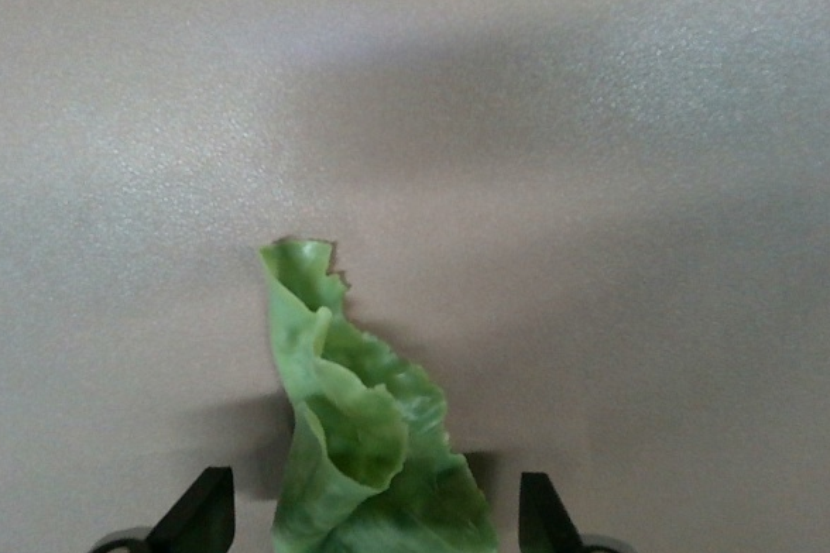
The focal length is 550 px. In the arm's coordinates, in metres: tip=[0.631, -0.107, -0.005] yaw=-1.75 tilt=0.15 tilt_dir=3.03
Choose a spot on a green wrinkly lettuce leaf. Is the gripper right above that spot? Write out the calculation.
Green wrinkly lettuce leaf: pixel (386, 541)
Where the gripper would land: (376, 503)
Gap right in the picture ~ 0.004 m
Gap up in the picture ~ -0.004 m
Picture right, in the arm's axes = (cos(yaw), sin(yaw)) = (cos(-1.75), sin(-1.75)) = (-0.178, -0.984)
Picture up, in the arm's axes = (-sin(yaw), cos(yaw)) = (0.984, -0.178)
Move = gap right * picture right + gap up * picture up = 0.004 * (-0.178, -0.984) + (-0.004) * (0.984, -0.178) = (-0.005, -0.003) m
New position = tip + move = (0.631, -0.107) + (-0.005, -0.003) = (0.626, -0.110) m
Distance to move = sqrt((-0.005)**2 + (-0.003)**2) = 0.006 m
Lined up (within 0.02 m)? 0.006 < 0.02, so yes
